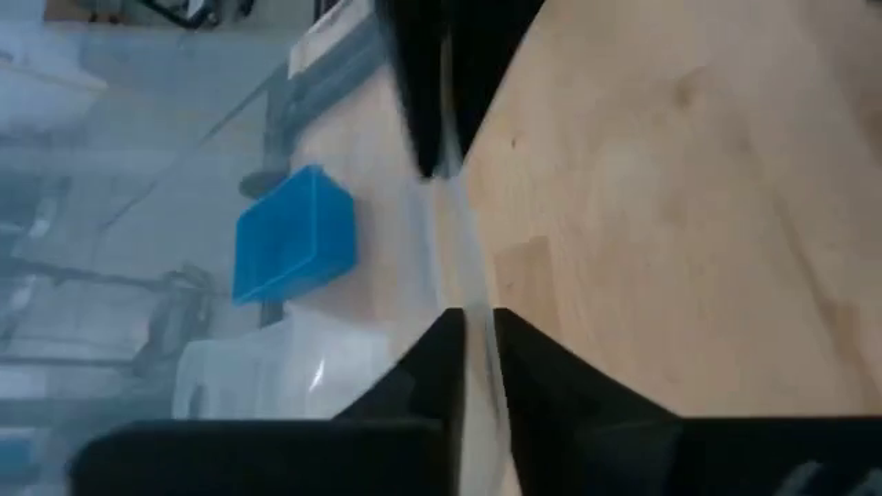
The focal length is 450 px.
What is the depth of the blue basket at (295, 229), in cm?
51.3
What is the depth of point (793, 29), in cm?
26.2
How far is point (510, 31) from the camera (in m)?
0.10
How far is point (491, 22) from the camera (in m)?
0.10
